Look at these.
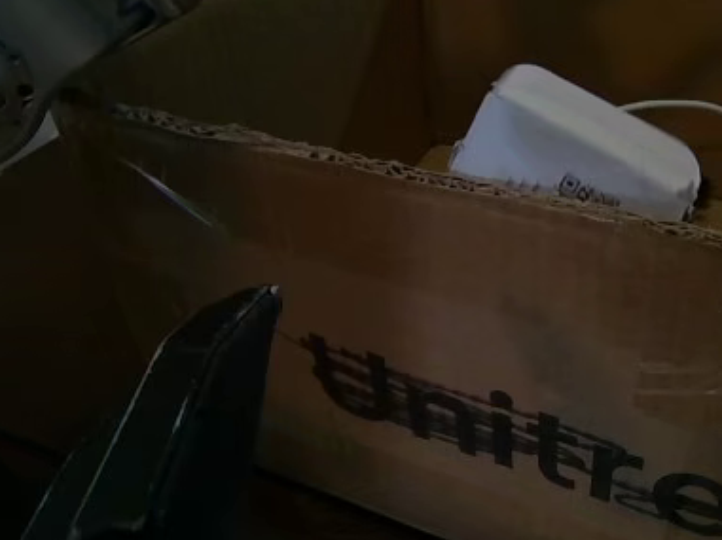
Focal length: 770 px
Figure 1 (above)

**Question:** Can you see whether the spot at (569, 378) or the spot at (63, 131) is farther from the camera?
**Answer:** spot at (63, 131)

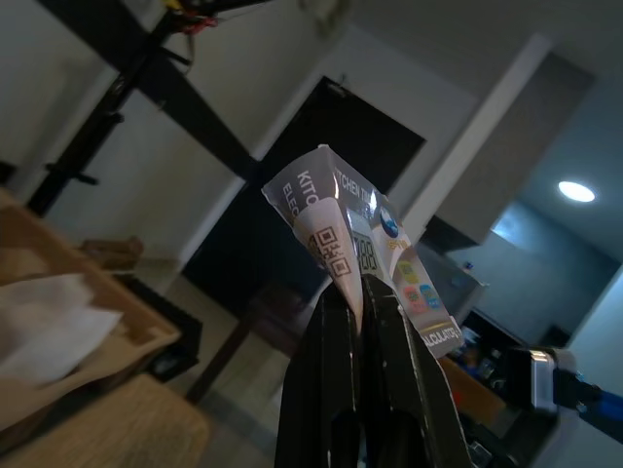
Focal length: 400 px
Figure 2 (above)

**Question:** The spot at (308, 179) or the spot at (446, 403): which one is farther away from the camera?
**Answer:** spot at (308, 179)

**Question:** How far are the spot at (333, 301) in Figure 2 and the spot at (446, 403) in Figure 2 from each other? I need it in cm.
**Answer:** 3.0

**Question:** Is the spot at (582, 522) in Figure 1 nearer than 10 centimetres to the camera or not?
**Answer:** No

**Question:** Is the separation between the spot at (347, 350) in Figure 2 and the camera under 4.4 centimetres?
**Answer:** No

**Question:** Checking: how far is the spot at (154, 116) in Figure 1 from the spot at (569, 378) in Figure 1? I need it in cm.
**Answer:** 13.6

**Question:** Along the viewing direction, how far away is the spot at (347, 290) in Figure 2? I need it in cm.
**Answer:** 9.0

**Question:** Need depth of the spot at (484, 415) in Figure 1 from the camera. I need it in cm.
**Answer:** 23.7

